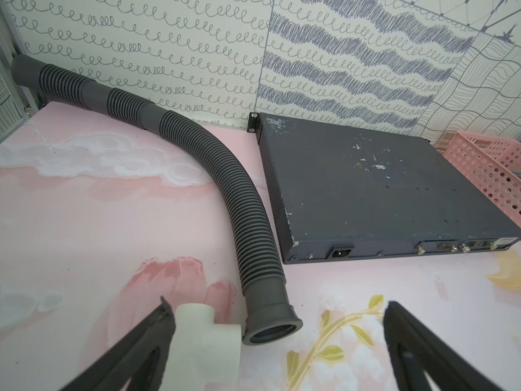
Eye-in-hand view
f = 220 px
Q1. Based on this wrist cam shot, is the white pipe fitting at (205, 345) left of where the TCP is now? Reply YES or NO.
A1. YES

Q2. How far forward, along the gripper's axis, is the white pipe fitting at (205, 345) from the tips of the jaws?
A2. Approx. 4.1 centimetres.

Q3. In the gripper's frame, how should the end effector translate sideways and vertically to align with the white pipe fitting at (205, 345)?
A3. Left: 5.8 centimetres; down: 9.3 centimetres.

